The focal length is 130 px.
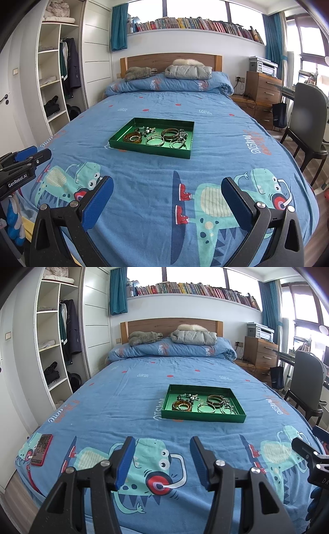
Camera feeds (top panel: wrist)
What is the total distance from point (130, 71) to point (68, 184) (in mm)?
1533

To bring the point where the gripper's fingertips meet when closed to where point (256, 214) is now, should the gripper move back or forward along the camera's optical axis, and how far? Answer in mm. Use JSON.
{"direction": "back", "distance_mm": 76}

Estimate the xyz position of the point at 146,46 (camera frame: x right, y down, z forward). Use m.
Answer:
(-0.336, -1.462, 1.553)

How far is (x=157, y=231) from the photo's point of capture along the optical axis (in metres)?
0.21

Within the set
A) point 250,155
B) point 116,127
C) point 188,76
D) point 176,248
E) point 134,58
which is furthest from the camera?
point 134,58

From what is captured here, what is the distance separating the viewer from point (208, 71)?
125.1 centimetres

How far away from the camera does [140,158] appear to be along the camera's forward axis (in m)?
0.40

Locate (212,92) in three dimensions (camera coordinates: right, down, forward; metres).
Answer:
(0.520, -0.560, 1.349)

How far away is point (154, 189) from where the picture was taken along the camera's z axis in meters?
0.30

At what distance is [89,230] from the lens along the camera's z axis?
19.5cm

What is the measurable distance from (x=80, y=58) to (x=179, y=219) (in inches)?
72.66

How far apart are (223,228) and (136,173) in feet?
0.89

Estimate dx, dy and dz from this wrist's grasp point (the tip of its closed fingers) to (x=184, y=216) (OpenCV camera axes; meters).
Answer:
(0.035, 0.129, 0.109)

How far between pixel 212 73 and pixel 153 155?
4.759 ft

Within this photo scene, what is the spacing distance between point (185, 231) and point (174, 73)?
1426 millimetres

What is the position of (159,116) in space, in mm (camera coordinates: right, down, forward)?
(-44, -135, 720)

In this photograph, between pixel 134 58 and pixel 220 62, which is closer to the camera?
pixel 220 62

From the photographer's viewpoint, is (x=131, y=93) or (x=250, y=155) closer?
(x=250, y=155)

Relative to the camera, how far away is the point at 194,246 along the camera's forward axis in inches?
7.11

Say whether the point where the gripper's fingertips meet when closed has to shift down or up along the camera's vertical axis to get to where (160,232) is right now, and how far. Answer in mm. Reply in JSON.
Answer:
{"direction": "down", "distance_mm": 153}

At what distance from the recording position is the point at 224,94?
135.0cm

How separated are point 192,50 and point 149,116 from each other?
153.4 cm

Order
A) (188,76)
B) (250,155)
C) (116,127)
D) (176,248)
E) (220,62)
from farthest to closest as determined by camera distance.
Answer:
(220,62) > (188,76) > (116,127) > (250,155) > (176,248)

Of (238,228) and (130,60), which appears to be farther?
(130,60)

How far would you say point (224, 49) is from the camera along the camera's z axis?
4.670 feet

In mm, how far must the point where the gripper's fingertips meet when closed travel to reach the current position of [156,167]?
243

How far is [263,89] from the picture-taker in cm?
129.1
